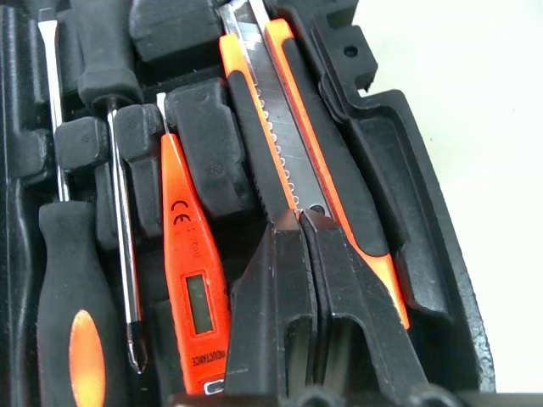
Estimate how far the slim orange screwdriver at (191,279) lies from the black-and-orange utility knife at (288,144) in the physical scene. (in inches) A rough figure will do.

2 inches

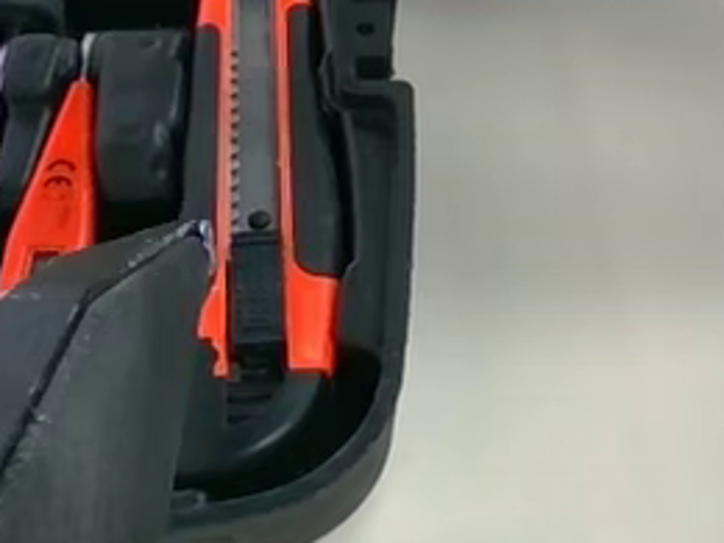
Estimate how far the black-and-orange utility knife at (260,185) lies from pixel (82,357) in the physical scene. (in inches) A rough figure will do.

7 inches

